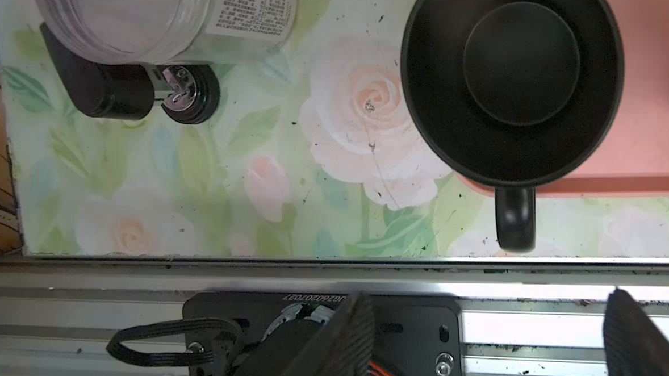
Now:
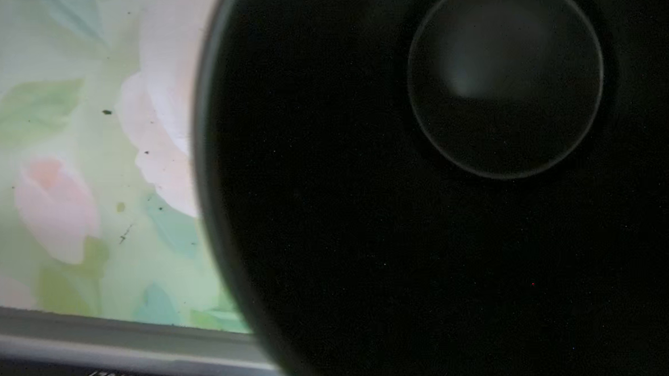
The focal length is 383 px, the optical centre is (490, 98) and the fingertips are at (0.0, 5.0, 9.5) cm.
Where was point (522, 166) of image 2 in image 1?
[541, 115]
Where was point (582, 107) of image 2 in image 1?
[569, 72]
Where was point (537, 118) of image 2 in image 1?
[542, 82]
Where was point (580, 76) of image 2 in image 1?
[566, 54]
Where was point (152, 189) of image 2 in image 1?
[320, 167]
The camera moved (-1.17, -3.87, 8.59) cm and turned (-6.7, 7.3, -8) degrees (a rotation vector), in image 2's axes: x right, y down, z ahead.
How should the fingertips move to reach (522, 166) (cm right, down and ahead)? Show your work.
Match in image 1: (541, 115)
Lens distortion: small
Corrected for the turn = (541, 115) rotated by (6.7, -7.3, 8) degrees = (492, 74)
Parallax in y = 74 - 166 = -92 px
Pixels from centre = 74 - 98 = -24 px
Depth = (focal length · move down - pixels from centre · move ahead) / parallax = (383 · (-3.87) - (-24) · 8.59) / (-92) = (-1482.21 - (-206.16)) / (-92) = -1276.05 / (-92) = 13.9 cm
Right of the camera ≈ 1.1 cm
Down from the camera ≈ 2.3 cm
From the fingertips = (right, down, depth) - fingertips = (1.1, 2.3, 13.9) - (0.0, 5.0, 9.5) = (1.1, -2.7, 4.4) cm
Between the fingers? no
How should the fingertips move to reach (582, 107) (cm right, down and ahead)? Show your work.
Match in image 1: (569, 72)
Lens distortion: small
Corrected for the turn = (569, 72) rotated by (6.7, -7.3, 8) degrees = (526, 35)
Parallax in y = 35 - 107 = -72 px
Pixels from centre = 35 - 98 = -63 px
Depth = (focal length · move down - pixels from centre · move ahead) / parallax = (383 · (-3.87) - (-63) · 8.59) / (-72) = (-1482.21 - (-541.17)) / (-72) = -941.04 / (-72) = 13.1 cm
Right of the camera = (x - centre x) · depth / focal length = (582 - 490) · 13.1 / 383 = 3.1 cm
Down from the camera = (y - centre y) · depth / focal length = (107 - 98) · 13.1 / 383 = 0.3 cm
From the fingertips = (right, down, depth) - fingertips = (3.1, 0.3, 13.1) - (0.0, 5.0, 9.5) = (3.1, -4.7, 3.6) cm
Between the fingers? no
